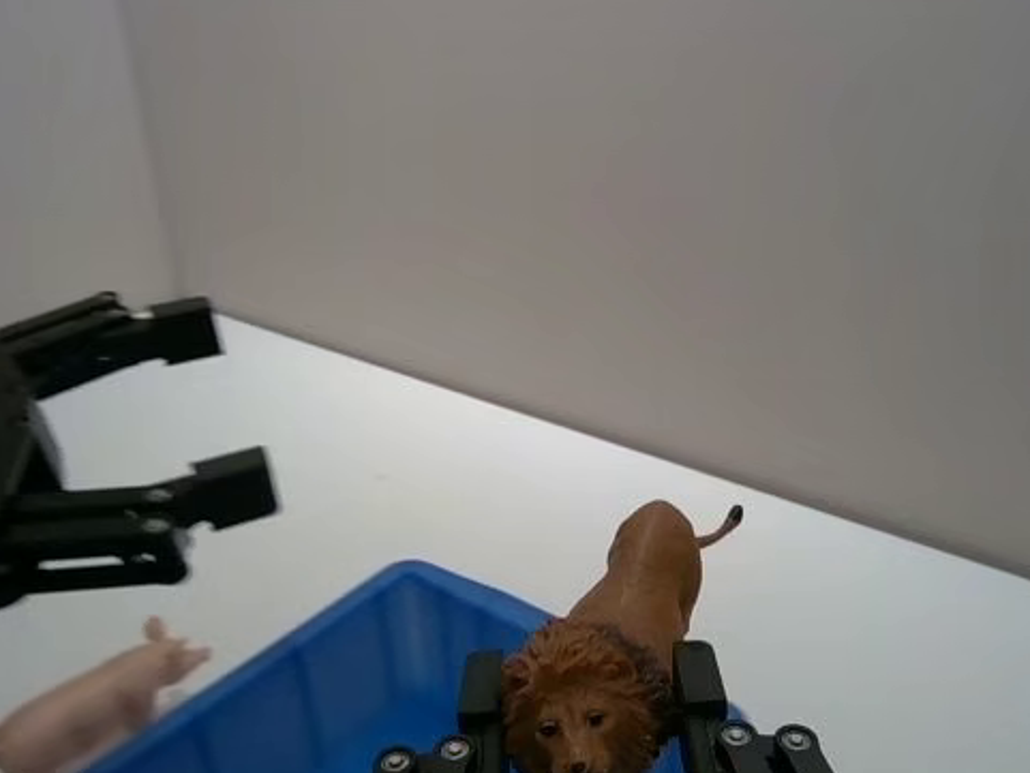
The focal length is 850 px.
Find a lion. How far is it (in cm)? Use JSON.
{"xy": [613, 654], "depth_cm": 15.4}
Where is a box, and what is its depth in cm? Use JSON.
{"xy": [290, 739], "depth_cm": 34.8}
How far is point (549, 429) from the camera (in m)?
0.655
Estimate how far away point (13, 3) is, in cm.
70.8
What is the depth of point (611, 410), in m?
0.640
